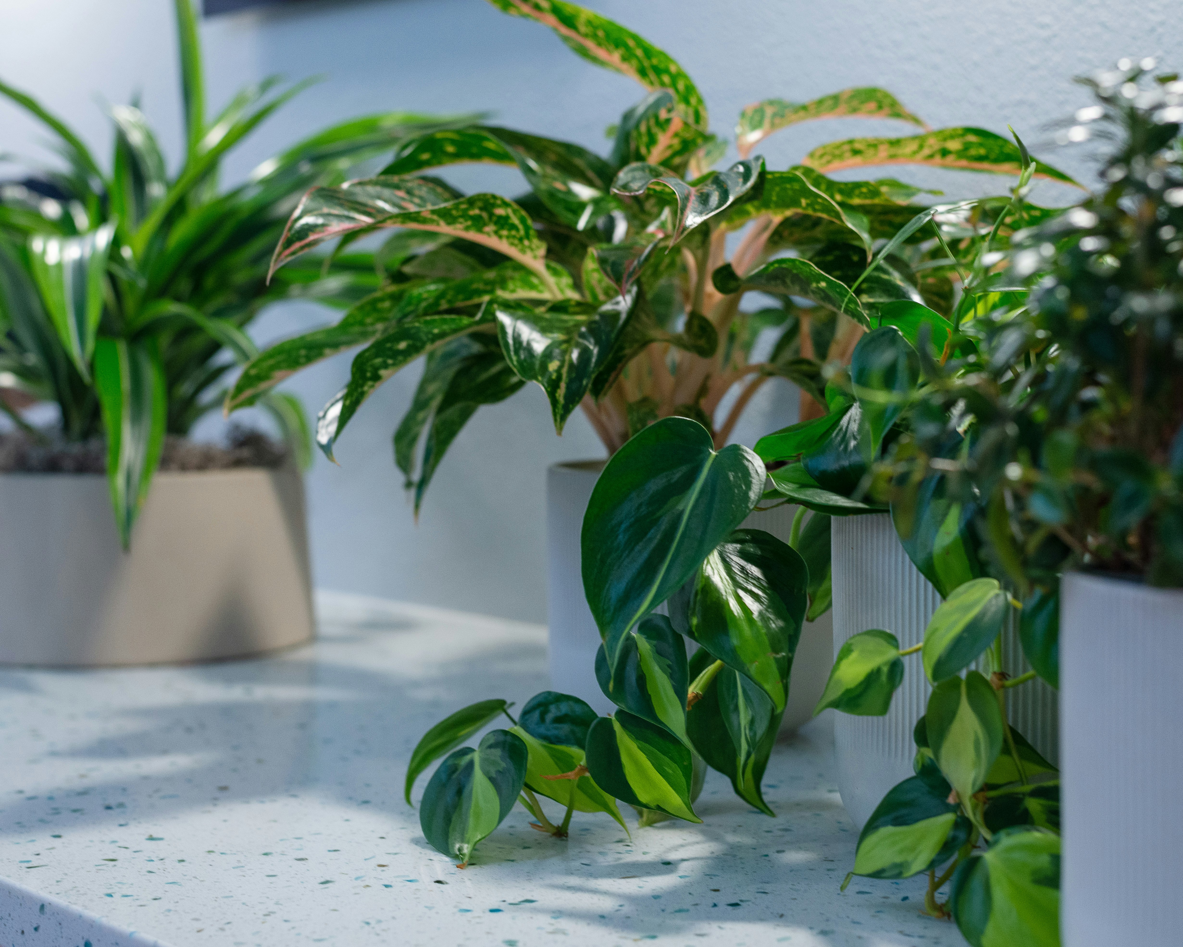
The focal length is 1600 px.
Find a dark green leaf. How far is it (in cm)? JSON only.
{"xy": [660, 520], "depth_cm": 69.4}
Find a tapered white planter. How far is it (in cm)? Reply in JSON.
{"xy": [904, 616], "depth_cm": 72.1}
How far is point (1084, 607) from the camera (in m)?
0.590
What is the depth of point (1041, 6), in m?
1.001
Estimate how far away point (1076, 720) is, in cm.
59.6
